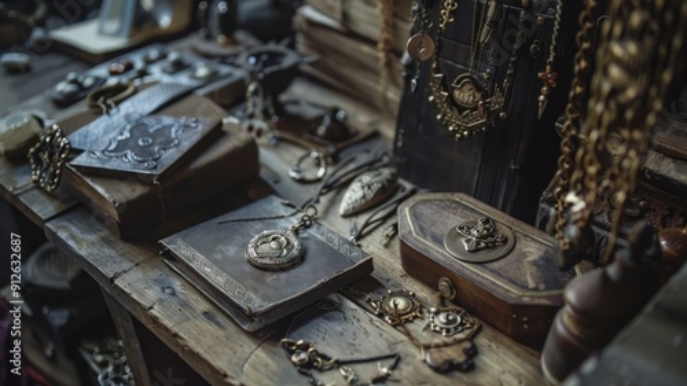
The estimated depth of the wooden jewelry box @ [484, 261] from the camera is 84.0 cm.
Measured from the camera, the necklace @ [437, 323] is 84.1 cm away.
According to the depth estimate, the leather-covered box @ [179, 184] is 94.2 cm from the camera.
